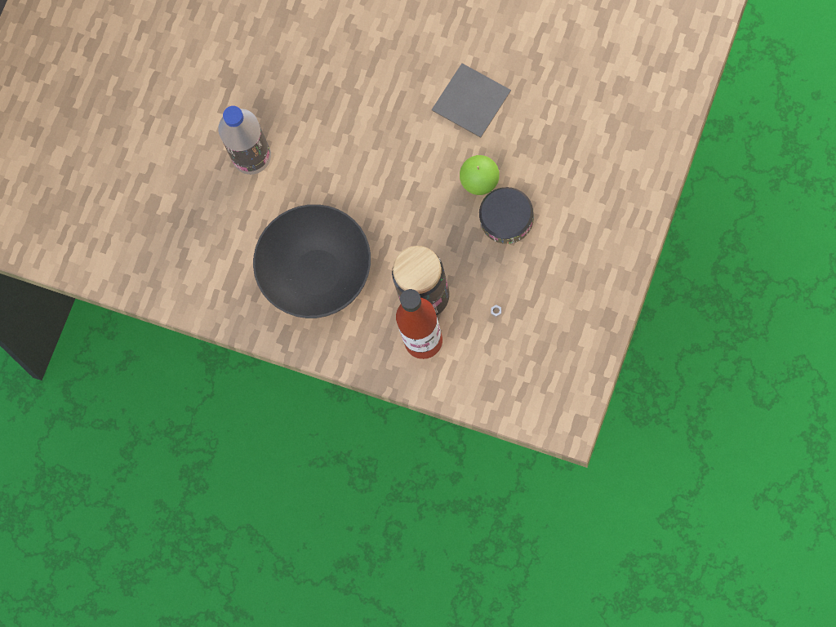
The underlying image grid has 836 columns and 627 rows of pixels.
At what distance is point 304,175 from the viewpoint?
3.51m

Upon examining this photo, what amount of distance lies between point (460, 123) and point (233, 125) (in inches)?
15.05

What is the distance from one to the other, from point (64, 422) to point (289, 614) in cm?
60.0

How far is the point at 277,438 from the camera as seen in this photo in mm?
4331

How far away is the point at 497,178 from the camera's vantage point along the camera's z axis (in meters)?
3.44

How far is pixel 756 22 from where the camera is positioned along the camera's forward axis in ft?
14.71

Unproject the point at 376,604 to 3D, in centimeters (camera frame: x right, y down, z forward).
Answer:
(-7.9, 56.0, 422.3)

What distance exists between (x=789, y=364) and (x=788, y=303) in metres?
0.12

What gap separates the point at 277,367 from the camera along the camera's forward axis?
14.339ft

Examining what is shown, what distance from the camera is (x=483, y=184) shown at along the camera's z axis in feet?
11.26

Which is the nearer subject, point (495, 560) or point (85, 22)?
point (85, 22)

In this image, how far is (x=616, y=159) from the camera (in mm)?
3475

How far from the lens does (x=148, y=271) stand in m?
3.49

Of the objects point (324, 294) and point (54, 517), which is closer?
point (324, 294)

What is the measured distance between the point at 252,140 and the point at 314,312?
0.28 meters

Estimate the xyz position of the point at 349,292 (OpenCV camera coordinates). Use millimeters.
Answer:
(-108, -33, 3432)
